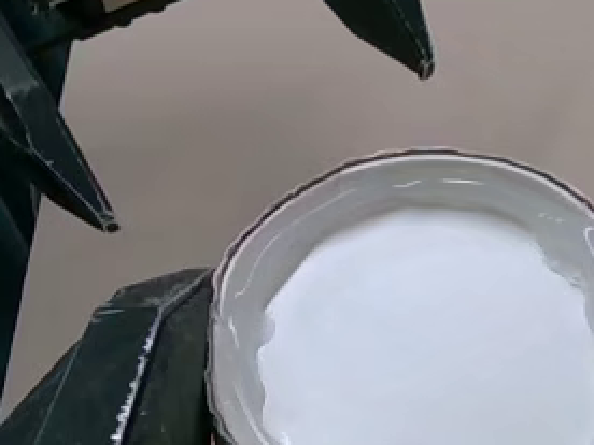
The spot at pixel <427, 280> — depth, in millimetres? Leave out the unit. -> 100
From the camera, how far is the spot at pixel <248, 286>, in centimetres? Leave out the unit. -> 10.0
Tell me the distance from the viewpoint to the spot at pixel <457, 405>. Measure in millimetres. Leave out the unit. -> 88
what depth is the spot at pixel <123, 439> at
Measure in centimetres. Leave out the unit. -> 6.5
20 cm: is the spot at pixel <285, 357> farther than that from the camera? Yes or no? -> no
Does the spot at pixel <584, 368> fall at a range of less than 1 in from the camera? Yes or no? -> no
